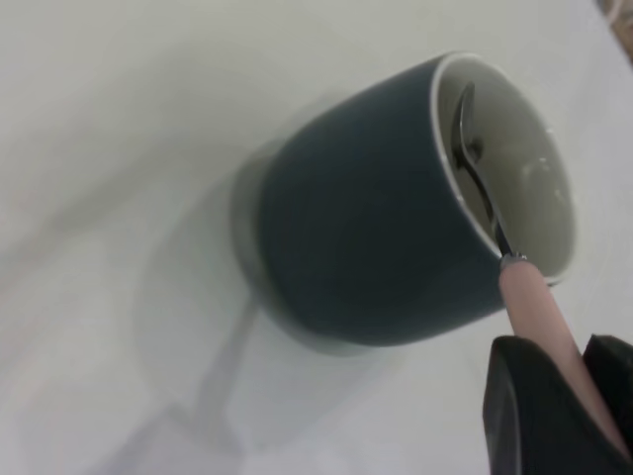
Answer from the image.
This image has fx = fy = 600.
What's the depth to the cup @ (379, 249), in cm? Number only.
18.3
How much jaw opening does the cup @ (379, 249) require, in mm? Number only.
113
